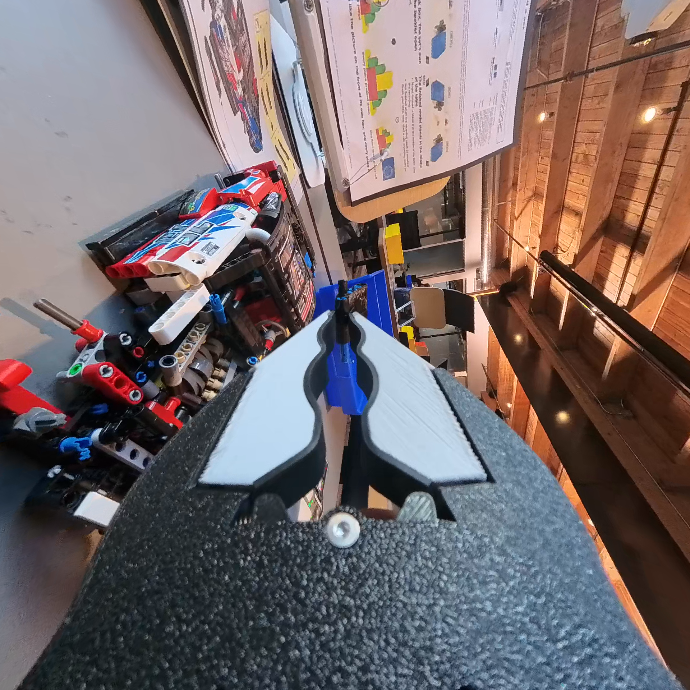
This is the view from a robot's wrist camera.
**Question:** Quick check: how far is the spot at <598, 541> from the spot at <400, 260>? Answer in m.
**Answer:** In the real scene, the spot at <598, 541> and the spot at <400, 260> are separated by 4.13 m, point to point.

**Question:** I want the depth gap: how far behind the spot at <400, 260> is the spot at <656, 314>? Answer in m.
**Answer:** The depth of the spot at <656, 314> exceeds that of the spot at <400, 260> by 1.22 m.

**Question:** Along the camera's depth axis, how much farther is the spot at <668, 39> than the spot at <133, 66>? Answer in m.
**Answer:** The difference in camera distance, the spot at <668, 39> minus the spot at <133, 66>, is 2.56 m.

